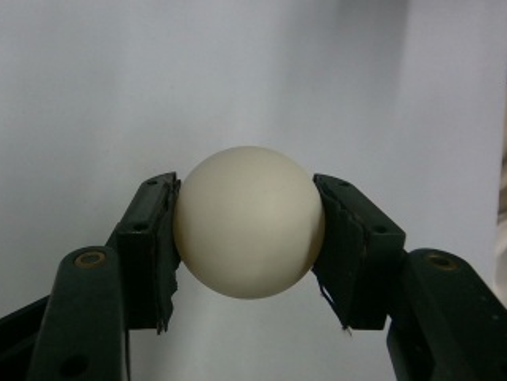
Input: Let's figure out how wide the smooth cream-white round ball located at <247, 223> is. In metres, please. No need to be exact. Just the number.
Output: 0.03
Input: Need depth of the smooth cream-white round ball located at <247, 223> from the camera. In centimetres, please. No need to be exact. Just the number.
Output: 7
